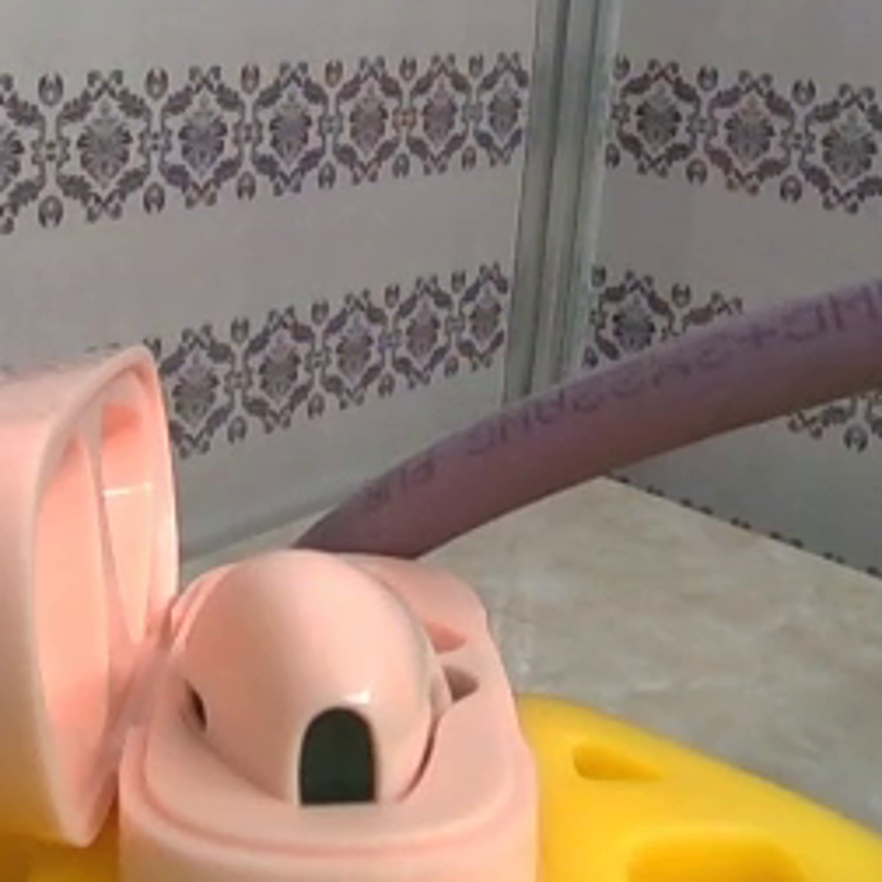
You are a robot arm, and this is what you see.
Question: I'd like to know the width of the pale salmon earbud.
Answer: 1.3 cm.

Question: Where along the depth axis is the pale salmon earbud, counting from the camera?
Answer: 6.5 cm.

